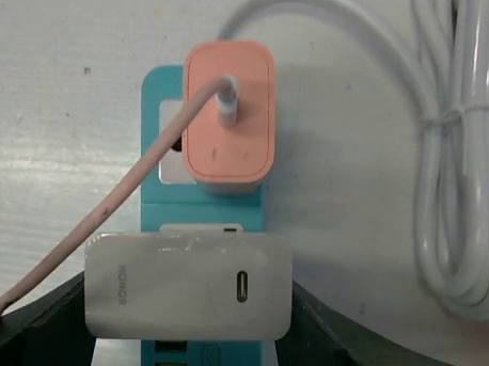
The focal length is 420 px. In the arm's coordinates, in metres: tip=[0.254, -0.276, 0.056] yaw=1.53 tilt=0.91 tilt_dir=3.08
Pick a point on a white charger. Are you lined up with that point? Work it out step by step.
White charger: pixel (196, 285)
Spot straight below the gripper: (186, 281)
Gap right in the picture ~ 0.003 m
Gap up in the picture ~ 0.003 m
Picture right, in the arm's axes = (cos(yaw), sin(yaw)) = (cos(1.53), sin(1.53)) = (0.041, 0.999)
Picture up, in the arm's axes = (-sin(yaw), cos(yaw)) = (-0.999, 0.041)
Move = gap right * picture right + gap up * picture up = 0.003 * (0.041, 0.999) + 0.003 * (-0.999, 0.041) = (-0.003, 0.003) m
Goal = tip + move = (0.254, -0.276) + (-0.003, 0.003) = (0.251, -0.273) m
Length of the move = sqrt((-0.003)**2 + 0.003**2) = 0.004 m
Lined up (within 0.02 m)? 0.004 < 0.02, so yes
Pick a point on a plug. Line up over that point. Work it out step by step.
Plug: pixel (227, 143)
Spot straight below the gripper: (186, 281)
Gap right in the picture ~ 0.012 m
Gap up in the picture ~ 0.044 m
Picture right, in the arm's axes = (cos(yaw), sin(yaw)) = (cos(1.53), sin(1.53)) = (0.041, 0.999)
Picture up, in the arm's axes = (-sin(yaw), cos(yaw)) = (-0.999, 0.041)
Move = gap right * picture right + gap up * picture up = 0.012 * (0.041, 0.999) + 0.044 * (-0.999, 0.041) = (-0.043, 0.014) m
Goal = tip + move = (0.254, -0.276) + (-0.043, 0.014) = (0.211, -0.262) m
Length of the move = sqrt((-0.043)**2 + 0.014**2) = 0.045 m
Lined up already (within 0.02 m)? 0.045 >= 0.02, so no
